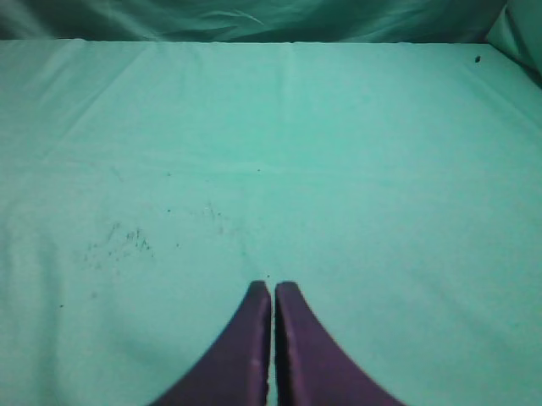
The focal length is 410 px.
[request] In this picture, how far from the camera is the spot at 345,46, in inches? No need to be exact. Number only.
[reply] 25
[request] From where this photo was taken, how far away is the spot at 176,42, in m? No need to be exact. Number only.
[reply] 0.68
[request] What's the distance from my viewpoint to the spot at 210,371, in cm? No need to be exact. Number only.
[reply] 7
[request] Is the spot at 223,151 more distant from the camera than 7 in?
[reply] yes
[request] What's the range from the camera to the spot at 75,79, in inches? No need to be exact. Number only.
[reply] 23
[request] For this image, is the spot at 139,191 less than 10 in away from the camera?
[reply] no
